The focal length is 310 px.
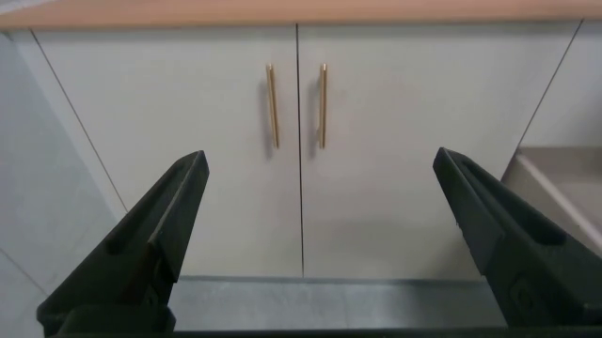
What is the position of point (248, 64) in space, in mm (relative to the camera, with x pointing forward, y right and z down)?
(478, -79, -172)

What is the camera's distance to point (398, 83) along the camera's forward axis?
19.32 inches

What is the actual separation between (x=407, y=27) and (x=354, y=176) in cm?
28.8

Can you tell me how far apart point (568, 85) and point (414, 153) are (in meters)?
0.26

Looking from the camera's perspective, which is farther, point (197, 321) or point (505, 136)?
point (197, 321)

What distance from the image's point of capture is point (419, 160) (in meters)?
0.59

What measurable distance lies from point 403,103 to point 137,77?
17.45 inches

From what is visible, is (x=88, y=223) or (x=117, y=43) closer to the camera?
(x=117, y=43)

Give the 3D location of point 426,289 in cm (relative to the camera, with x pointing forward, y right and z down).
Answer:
(92.8, 38.8, 35.3)

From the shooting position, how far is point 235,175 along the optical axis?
62.4cm

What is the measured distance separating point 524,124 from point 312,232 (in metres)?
0.47

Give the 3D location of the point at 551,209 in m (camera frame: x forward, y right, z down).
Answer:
(0.496, 0.415, 0.058)

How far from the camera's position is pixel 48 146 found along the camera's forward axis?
541 mm

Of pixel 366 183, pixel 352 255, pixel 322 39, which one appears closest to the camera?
pixel 322 39

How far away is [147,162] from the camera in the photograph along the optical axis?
61.1 centimetres

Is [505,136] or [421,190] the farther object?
[421,190]

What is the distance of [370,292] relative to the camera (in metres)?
0.93

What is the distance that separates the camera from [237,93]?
0.51 m

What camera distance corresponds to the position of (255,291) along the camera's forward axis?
3.079 ft

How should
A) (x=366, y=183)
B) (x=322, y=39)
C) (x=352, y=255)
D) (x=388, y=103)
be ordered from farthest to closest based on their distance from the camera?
(x=352, y=255), (x=366, y=183), (x=388, y=103), (x=322, y=39)

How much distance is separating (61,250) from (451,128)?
0.76 meters

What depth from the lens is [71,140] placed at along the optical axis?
58.5 centimetres

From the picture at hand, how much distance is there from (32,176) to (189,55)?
0.34 m
